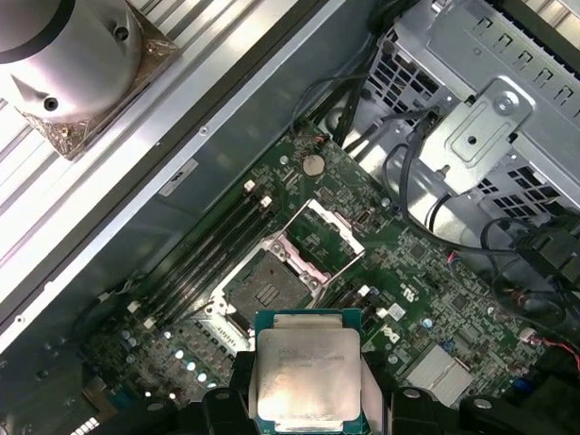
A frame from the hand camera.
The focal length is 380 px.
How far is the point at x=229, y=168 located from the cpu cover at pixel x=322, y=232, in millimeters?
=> 101 mm.
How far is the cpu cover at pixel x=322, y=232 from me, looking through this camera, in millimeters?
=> 342 mm.
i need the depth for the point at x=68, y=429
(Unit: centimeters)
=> 26.7 cm.
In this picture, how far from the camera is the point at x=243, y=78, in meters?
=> 0.201 m.
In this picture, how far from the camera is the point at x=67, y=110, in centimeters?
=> 35.0 cm.
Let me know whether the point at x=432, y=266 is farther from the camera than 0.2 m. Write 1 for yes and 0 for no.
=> 1
